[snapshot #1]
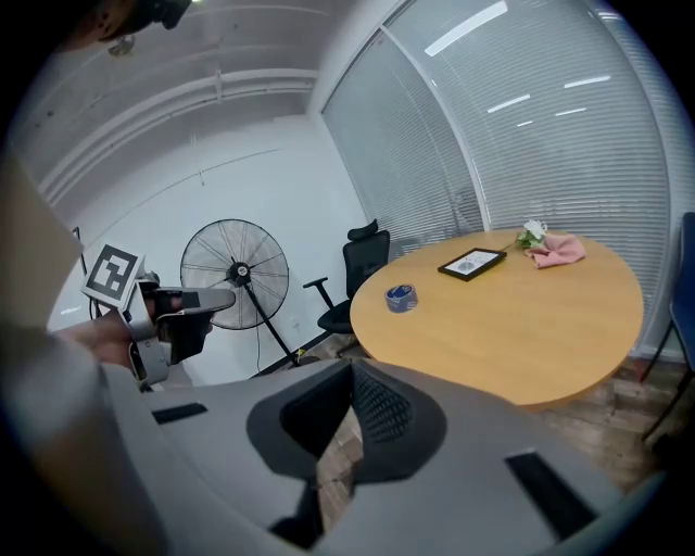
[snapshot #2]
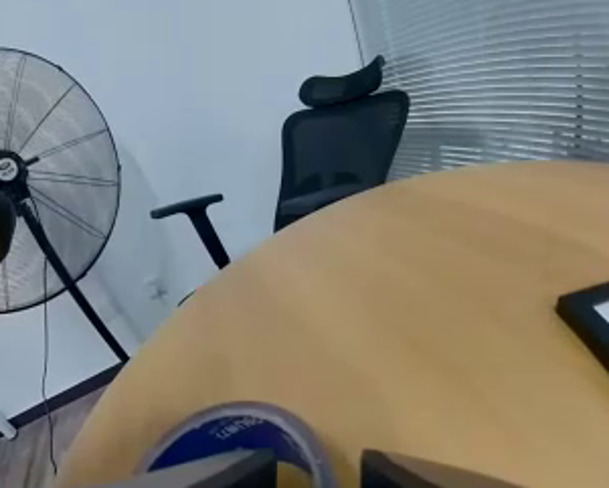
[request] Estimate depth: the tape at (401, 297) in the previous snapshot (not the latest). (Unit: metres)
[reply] The tape at (401, 297) in the previous snapshot (not the latest) sits 0.46 m from the camera.
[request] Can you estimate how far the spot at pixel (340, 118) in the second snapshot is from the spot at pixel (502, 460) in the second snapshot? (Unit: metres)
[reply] The distance from the spot at pixel (502, 460) in the second snapshot to the spot at pixel (340, 118) in the second snapshot is 1.06 m.
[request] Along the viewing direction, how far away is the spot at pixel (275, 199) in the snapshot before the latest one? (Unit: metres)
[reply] Seen from the camera, the spot at pixel (275, 199) in the snapshot before the latest one lies at a depth of 1.39 m.
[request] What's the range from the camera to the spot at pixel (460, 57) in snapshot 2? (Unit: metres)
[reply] The camera sees the spot at pixel (460, 57) in snapshot 2 at a depth of 0.76 m.
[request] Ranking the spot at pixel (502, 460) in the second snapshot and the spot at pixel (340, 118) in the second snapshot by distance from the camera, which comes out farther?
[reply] Of the spot at pixel (502, 460) in the second snapshot and the spot at pixel (340, 118) in the second snapshot, the more distant from the viewpoint is the spot at pixel (340, 118) in the second snapshot.
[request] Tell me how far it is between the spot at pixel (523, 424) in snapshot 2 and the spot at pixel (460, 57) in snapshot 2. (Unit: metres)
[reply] The distance of the spot at pixel (523, 424) in snapshot 2 from the spot at pixel (460, 57) in snapshot 2 is about 0.96 m.
